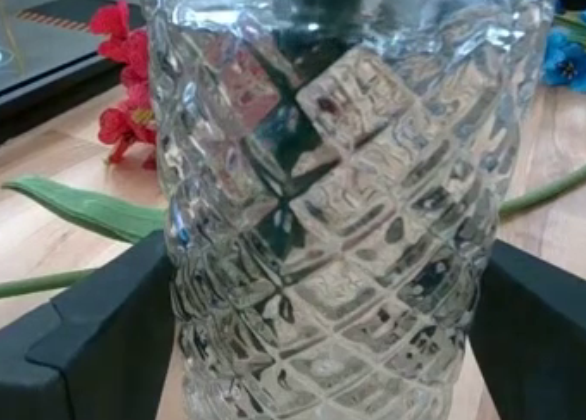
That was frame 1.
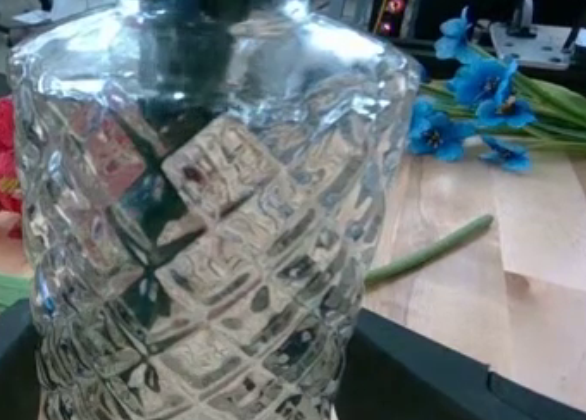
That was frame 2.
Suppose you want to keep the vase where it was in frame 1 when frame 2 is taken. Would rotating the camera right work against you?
yes
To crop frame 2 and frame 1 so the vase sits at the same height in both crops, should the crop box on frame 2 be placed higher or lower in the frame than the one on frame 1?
lower
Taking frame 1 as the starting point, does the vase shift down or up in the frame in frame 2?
down
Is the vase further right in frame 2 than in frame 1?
no
